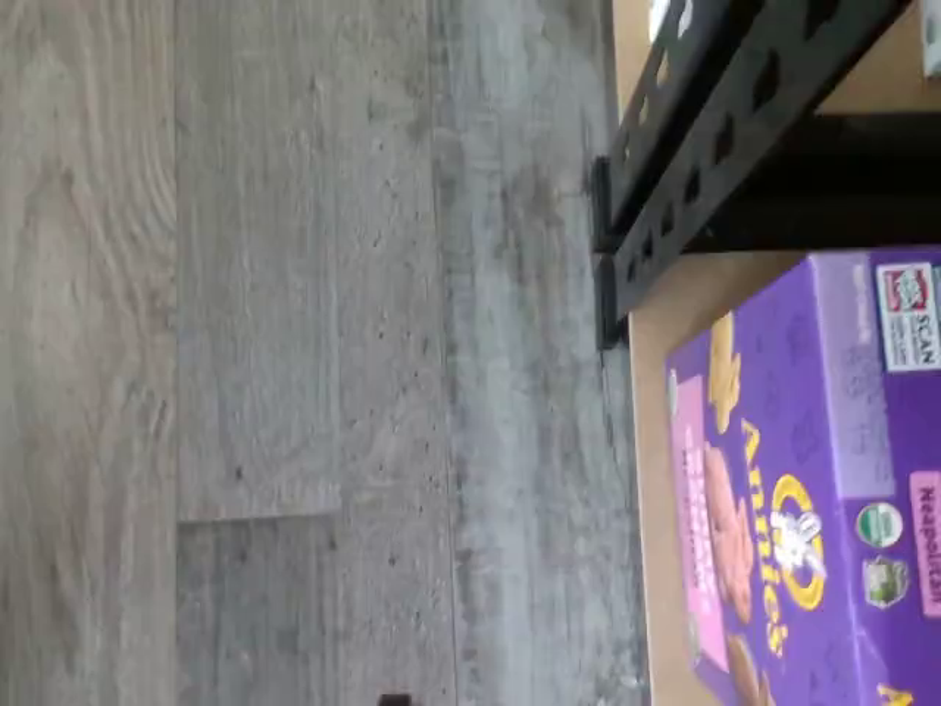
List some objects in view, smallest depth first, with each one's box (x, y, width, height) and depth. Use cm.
1. purple cracker box: [668, 247, 273, 459]; 21.9 cm
2. black metal shelf: [593, 0, 348, 347]; 23.4 cm
3. black metal shelf: [593, 0, 169, 253]; 28.3 cm

